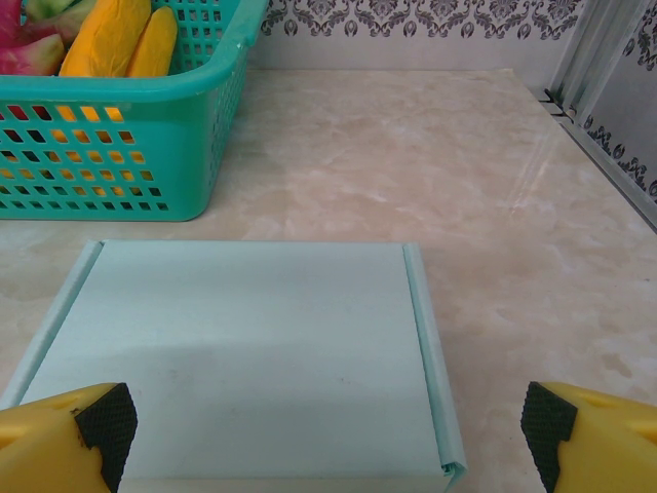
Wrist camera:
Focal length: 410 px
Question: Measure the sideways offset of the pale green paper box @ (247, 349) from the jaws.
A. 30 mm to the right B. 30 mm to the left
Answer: B

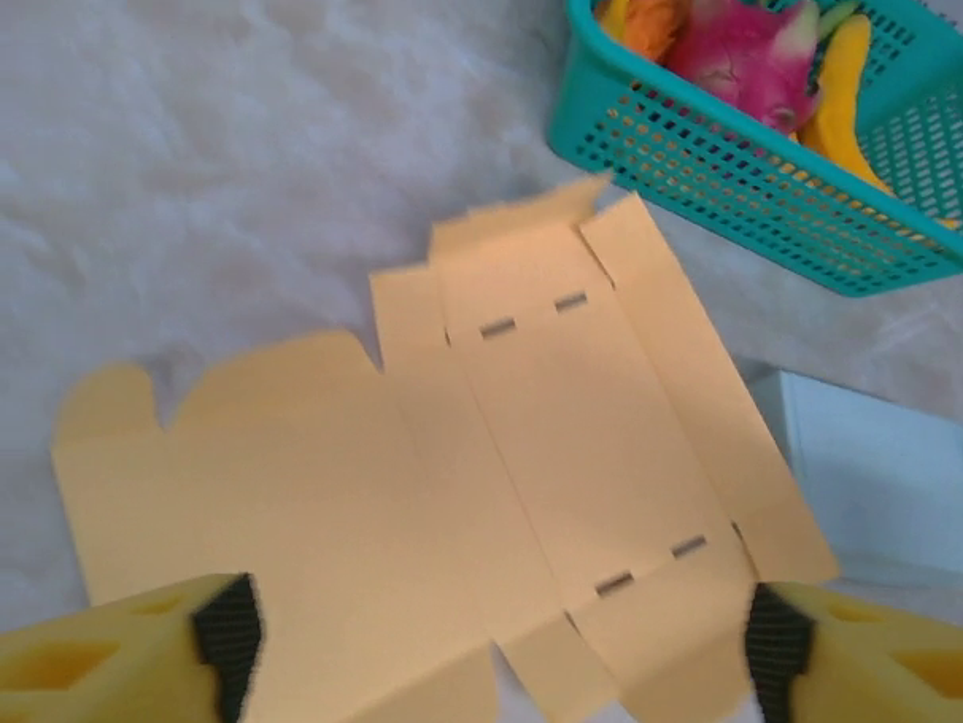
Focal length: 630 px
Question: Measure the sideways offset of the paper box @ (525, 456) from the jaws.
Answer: 12 mm to the right.

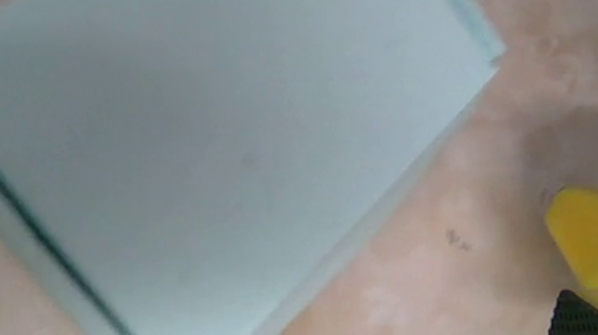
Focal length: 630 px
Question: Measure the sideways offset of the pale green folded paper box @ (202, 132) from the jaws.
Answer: 15 mm to the left.

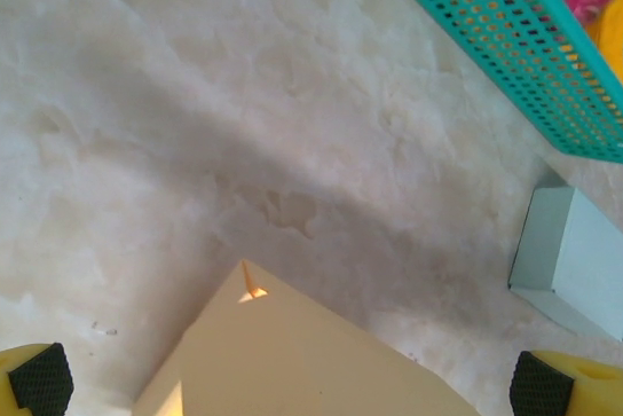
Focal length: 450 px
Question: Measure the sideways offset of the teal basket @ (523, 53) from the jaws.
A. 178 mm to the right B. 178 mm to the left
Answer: A

